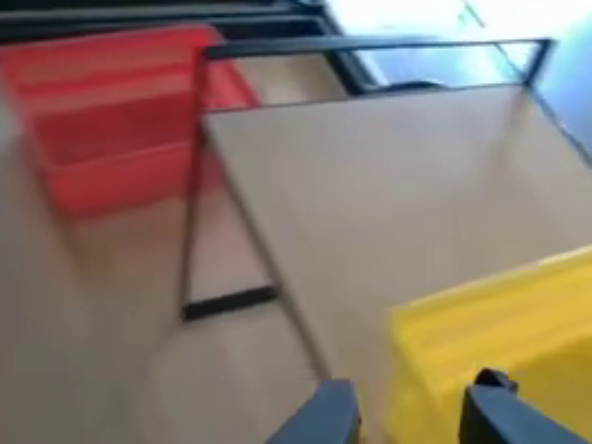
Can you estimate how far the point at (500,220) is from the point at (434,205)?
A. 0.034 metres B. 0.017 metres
A.
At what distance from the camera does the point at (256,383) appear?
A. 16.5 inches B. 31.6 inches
A.
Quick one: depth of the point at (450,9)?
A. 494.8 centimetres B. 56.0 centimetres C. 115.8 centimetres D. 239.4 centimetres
D.
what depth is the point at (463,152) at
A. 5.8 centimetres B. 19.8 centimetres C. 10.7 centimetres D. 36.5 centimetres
D.
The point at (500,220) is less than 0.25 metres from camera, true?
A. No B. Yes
A.
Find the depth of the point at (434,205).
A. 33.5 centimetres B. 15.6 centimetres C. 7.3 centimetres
A.
